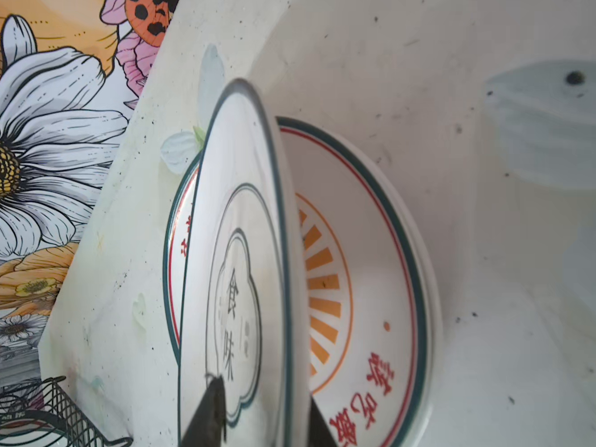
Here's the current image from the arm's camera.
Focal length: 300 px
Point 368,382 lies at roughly 13.2cm from the camera.
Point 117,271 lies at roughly 33.2cm from the camera.
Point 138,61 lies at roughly 27.9cm from the camera.
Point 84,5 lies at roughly 22.1cm from the camera.
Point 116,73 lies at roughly 27.5cm from the camera.
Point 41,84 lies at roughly 24.4cm from the camera.
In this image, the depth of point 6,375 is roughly 61.4cm.
